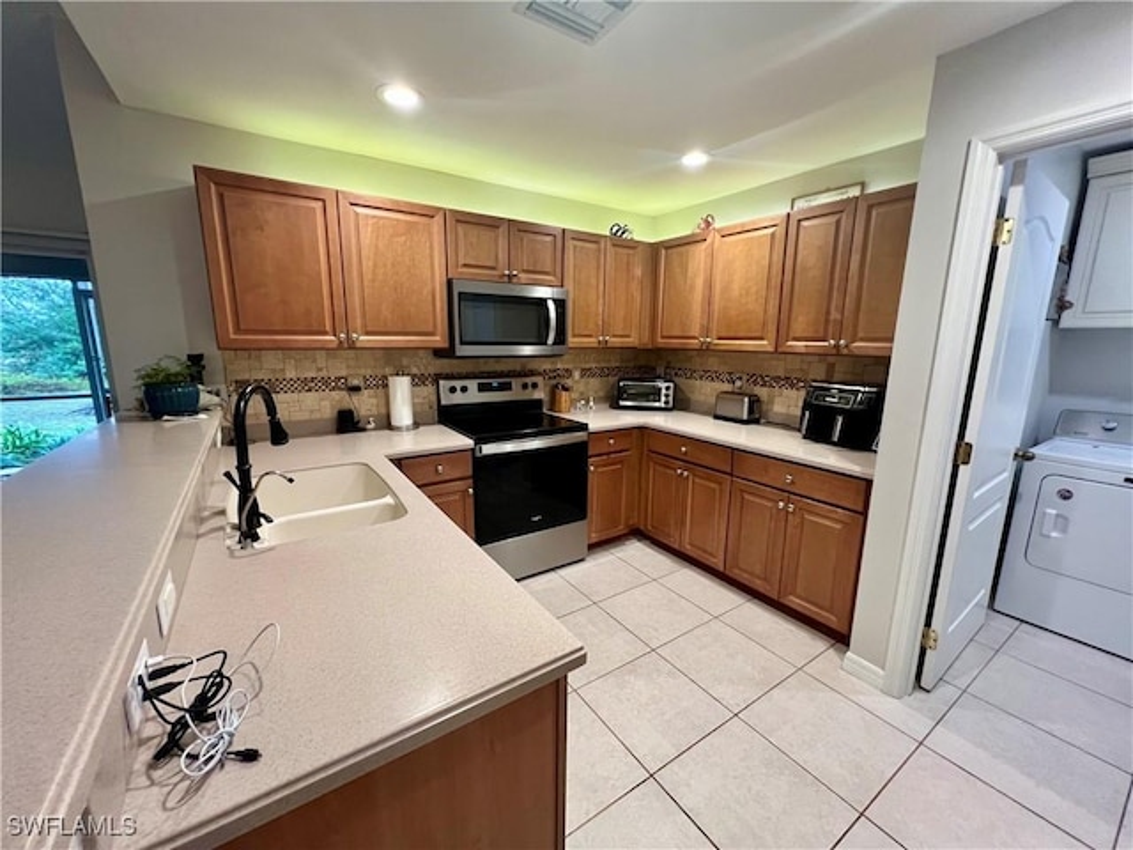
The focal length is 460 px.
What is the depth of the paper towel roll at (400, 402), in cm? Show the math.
Opposite edges: (398, 374), (401, 429)
Real size ≈ 31.3 cm
Apparent size = √((401 − 398)² + (429 − 374)²) = 55 px
Distance = focal length × real size ÷ apparent size = 460 × 31.3 ÷ 55 = 261.8 cm
